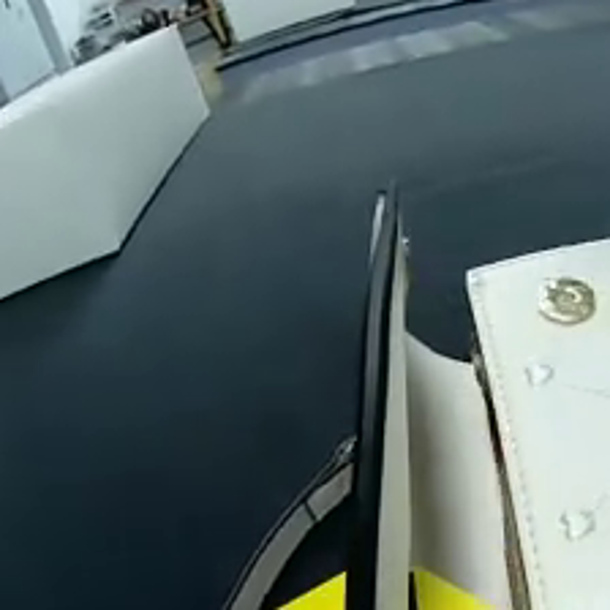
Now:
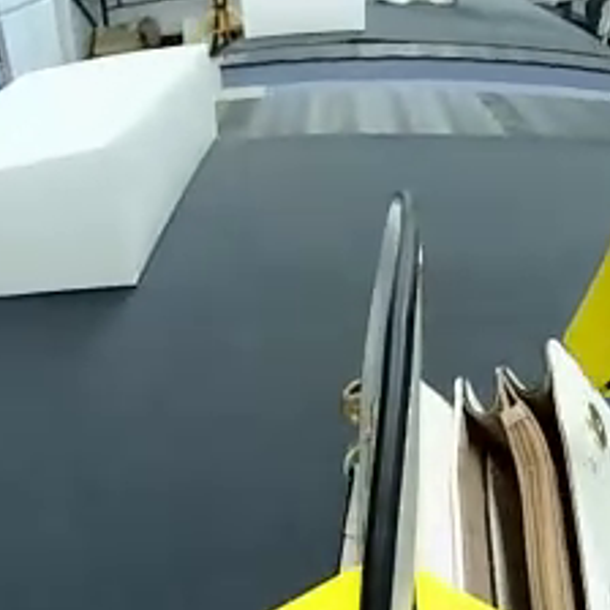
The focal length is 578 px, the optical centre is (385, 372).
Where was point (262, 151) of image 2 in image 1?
[256, 111]
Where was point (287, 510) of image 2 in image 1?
[275, 431]
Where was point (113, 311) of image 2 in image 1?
[96, 280]
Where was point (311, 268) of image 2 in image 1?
[307, 186]
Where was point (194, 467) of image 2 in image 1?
[166, 407]
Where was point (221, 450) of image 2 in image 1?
[199, 381]
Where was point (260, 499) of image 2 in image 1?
[242, 426]
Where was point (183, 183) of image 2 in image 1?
[172, 156]
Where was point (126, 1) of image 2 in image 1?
hidden
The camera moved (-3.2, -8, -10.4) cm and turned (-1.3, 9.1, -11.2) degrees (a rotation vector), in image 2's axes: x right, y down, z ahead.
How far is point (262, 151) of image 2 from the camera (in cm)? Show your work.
Match in image 1: (256, 111)
Lens distortion: too large to triangulate
Depth: about 74.4 cm
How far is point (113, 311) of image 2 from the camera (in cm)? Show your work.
Match in image 1: (96, 280)
Lens distortion: too large to triangulate
Depth: about 49.2 cm
